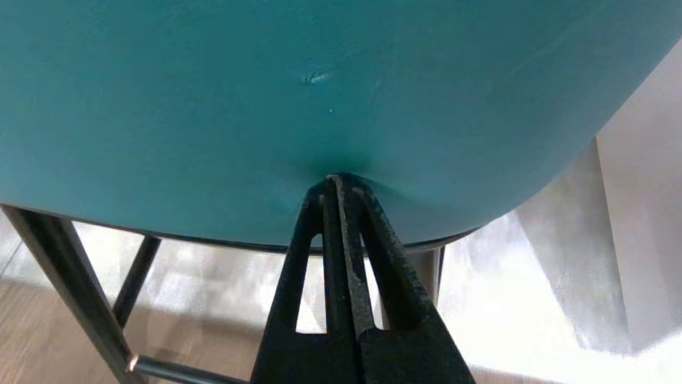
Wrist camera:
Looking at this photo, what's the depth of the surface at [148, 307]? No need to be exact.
Approximately 73 centimetres.
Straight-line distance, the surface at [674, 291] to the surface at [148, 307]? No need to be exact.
approx 71 centimetres
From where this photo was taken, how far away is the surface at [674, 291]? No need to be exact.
Looks like 53 centimetres.
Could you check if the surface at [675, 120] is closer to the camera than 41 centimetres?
No.
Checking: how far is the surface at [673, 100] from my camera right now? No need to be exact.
Approximately 59 centimetres.
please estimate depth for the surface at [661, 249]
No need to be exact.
Its depth is about 57 centimetres.
